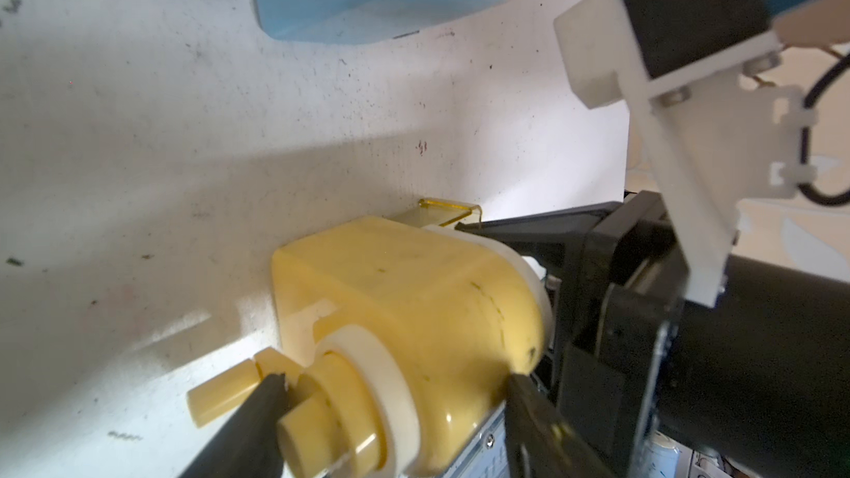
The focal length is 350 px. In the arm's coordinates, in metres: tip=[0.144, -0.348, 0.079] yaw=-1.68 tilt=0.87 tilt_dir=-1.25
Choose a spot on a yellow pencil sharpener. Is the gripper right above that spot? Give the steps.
Yellow pencil sharpener: pixel (416, 294)
Where the gripper would land: (396, 392)
Error right in the image ≈ 0.008 m
Error up in the image ≈ 0.024 m
Image right, in the arm's axes = (cos(yaw), sin(yaw)) = (cos(-1.68), sin(-1.68)) = (-0.109, -0.994)
Image up, in the arm's axes = (-sin(yaw), cos(yaw)) = (0.994, -0.109)
Move = error right · image right + error up · image up = 0.008 · (-0.109, -0.994) + 0.024 · (0.994, -0.109) = (0.023, -0.011) m
New position = tip + move = (0.144, -0.348) + (0.023, -0.011) = (0.167, -0.359) m
Distance to move = √(0.023² + (-0.011)²) = 0.025 m
Lined up (within 0.02 m)? 0.025 ≥ 0.02, so no
